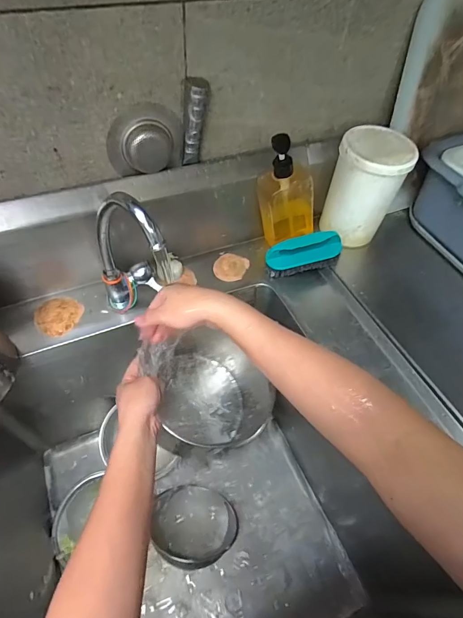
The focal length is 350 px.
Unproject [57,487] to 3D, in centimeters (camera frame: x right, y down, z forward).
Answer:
(-35.6, 36.5, 70.8)

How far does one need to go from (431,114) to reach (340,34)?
22.5cm

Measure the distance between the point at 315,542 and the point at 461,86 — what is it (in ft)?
2.84

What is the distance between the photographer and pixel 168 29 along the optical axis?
419 millimetres

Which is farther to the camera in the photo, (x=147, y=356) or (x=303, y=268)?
(x=303, y=268)

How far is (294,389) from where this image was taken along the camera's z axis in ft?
1.10

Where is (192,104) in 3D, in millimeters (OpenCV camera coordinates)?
(-51, -266, 471)

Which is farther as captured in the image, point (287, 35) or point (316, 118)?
point (316, 118)

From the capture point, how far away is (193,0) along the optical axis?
0.41m

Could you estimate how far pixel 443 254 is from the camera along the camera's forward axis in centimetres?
66.2

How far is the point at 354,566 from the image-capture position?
0.66 metres

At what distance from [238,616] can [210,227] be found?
0.69 meters

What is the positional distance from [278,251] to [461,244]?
1.036 ft

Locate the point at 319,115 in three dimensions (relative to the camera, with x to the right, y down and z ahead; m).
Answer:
(0.147, -0.322, 0.605)

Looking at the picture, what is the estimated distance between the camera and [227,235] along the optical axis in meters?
0.65

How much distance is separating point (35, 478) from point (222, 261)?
549 mm

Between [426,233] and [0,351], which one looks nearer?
[0,351]

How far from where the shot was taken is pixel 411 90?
0.59 meters

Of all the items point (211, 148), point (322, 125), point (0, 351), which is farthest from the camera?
point (322, 125)

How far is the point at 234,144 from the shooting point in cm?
56.6

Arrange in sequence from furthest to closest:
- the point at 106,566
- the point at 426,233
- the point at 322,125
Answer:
the point at 426,233 → the point at 322,125 → the point at 106,566

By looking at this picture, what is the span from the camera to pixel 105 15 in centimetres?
38.7

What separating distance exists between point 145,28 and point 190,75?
0.07m
